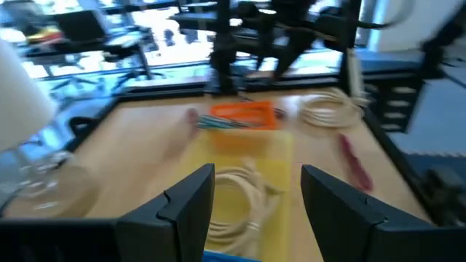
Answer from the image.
Are the gripper fingertips closer than 30 in to the orange basket at 251,112?
Yes
